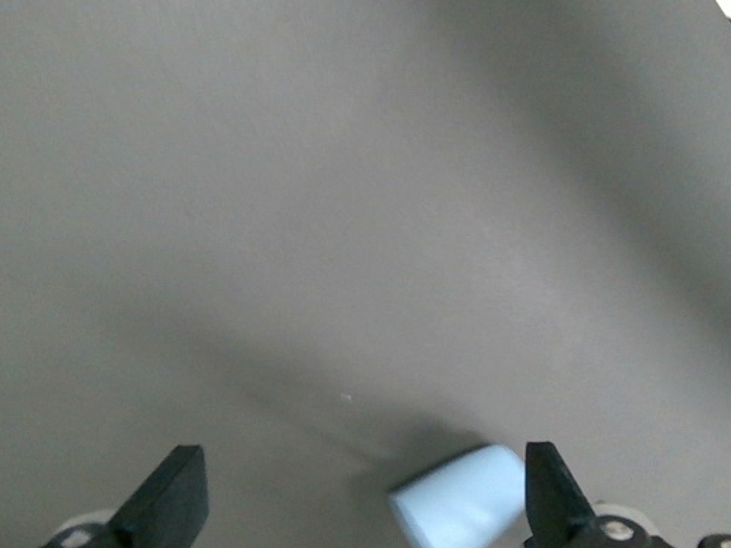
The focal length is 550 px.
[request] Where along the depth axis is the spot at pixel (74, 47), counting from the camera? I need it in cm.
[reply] Maybe 34.1 centimetres.
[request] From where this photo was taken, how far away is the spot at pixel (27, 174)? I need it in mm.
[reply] About 351 millimetres from the camera.
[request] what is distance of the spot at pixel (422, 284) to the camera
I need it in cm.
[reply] Roughly 44.6 centimetres.
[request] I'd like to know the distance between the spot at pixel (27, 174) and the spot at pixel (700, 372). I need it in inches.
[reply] They're about 24.8 inches apart.
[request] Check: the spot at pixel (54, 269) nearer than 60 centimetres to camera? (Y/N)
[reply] Y
